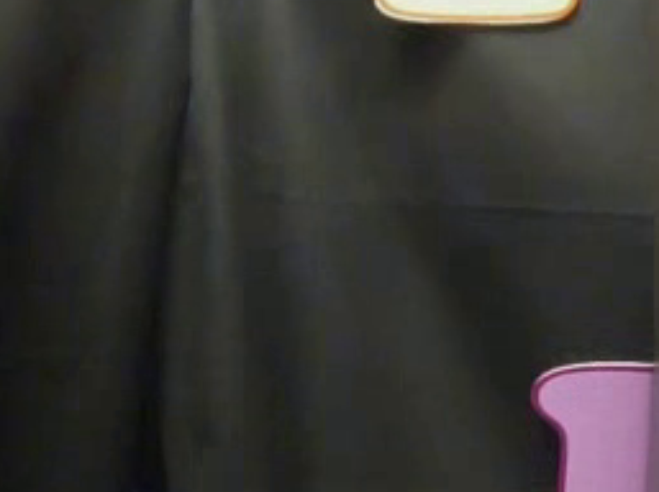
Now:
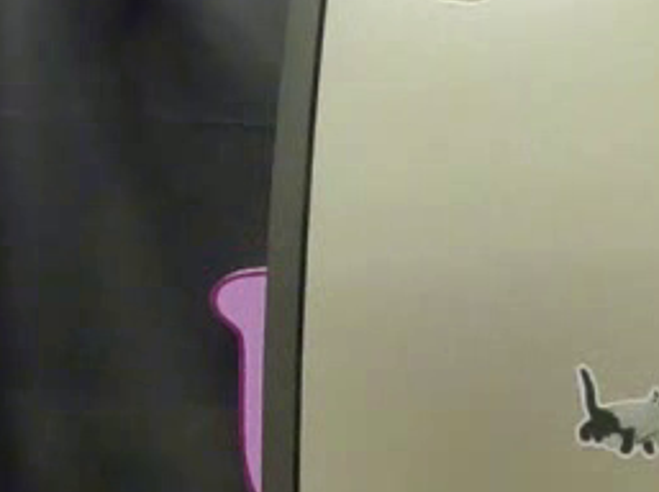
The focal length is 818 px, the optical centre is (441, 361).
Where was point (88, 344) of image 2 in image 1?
[401, 443]
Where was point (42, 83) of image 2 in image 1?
[331, 164]
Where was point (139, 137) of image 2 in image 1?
[448, 222]
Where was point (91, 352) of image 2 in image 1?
[404, 451]
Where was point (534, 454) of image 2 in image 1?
out of view
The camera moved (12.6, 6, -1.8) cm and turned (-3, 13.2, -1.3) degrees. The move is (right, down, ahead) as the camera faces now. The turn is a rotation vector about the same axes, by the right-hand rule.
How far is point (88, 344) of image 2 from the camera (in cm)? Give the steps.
Match in image 1: (401, 443)
Lens distortion: too large to triangulate
Depth ≈ 70.6 cm
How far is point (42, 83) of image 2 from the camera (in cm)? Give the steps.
Match in image 1: (331, 164)
Lens distortion: too large to triangulate
Depth ≈ 65.9 cm
